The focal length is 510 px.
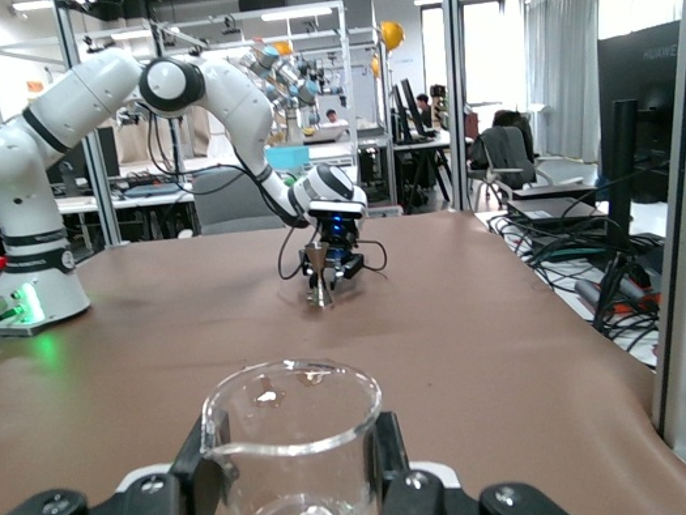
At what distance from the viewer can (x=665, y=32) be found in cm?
89.0

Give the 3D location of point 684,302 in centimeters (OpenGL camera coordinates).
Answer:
(30.9, -4.1, -46.1)

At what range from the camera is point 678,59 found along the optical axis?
0.428m

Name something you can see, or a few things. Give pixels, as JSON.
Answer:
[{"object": "tiny clear glass cup", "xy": [290, 438]}]

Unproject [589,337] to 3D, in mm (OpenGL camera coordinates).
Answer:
(362, -118, -749)

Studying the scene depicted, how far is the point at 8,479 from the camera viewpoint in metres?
0.565

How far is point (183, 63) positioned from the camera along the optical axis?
3.135ft

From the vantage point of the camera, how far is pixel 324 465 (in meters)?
0.128

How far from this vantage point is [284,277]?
1.167 meters

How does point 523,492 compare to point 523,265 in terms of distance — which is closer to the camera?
point 523,492

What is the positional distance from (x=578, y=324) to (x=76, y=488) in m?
0.714

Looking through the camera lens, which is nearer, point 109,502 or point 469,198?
point 109,502

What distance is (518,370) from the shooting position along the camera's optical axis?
2.235ft

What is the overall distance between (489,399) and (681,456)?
0.653ft

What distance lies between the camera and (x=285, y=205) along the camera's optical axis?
42.36 inches

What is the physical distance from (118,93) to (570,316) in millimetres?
919

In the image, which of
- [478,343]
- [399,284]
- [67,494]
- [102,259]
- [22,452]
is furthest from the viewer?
[102,259]

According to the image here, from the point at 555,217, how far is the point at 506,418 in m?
0.814
